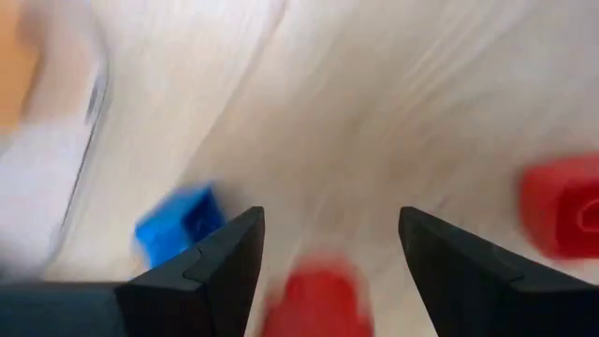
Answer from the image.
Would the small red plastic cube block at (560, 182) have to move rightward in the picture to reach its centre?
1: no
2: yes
1: no

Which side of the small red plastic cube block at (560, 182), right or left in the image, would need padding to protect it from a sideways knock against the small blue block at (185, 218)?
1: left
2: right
1: left

